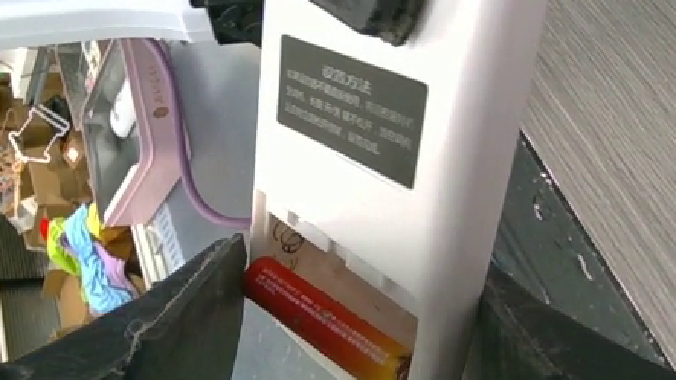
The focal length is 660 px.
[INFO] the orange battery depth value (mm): 121
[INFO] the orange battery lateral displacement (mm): right by 2
